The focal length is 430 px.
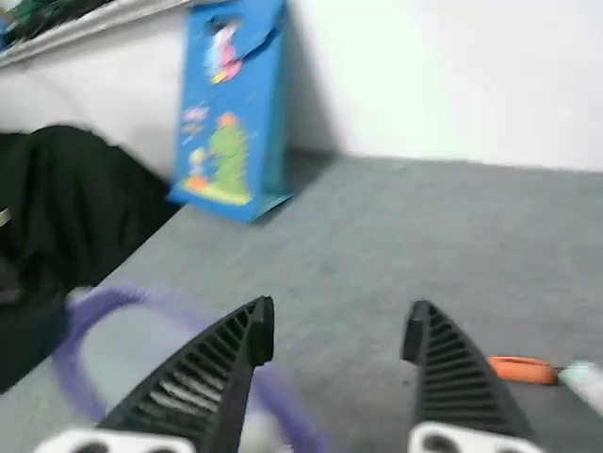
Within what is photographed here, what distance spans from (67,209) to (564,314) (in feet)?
2.687

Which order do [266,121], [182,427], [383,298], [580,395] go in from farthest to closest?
[266,121], [383,298], [580,395], [182,427]

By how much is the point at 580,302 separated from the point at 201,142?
474mm

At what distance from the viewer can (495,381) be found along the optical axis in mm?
90

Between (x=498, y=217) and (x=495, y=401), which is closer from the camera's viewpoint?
(x=495, y=401)

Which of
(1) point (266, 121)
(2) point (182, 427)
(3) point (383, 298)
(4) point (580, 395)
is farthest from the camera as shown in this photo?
(1) point (266, 121)

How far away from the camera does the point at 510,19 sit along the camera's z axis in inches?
14.90

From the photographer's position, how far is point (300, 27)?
20.06 inches

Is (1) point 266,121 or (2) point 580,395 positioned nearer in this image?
(2) point 580,395

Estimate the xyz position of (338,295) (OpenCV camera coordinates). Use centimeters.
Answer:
(3.9, 6.8, 39.1)

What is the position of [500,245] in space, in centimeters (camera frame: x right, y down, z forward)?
(17.0, 2.0, 35.6)

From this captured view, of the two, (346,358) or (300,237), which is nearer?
(346,358)

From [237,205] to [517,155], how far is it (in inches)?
12.87

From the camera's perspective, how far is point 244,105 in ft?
1.744

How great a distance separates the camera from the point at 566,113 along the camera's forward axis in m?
0.403

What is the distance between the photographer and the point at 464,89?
0.446 meters

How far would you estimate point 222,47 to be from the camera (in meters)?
0.546

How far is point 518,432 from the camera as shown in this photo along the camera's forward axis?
0.077 m

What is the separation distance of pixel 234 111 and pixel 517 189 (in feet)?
1.109

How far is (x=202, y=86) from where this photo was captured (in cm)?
58.0

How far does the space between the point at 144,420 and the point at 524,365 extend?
26.3cm

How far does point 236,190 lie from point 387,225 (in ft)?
0.710

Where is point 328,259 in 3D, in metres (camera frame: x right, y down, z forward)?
(0.032, 0.038, 0.431)
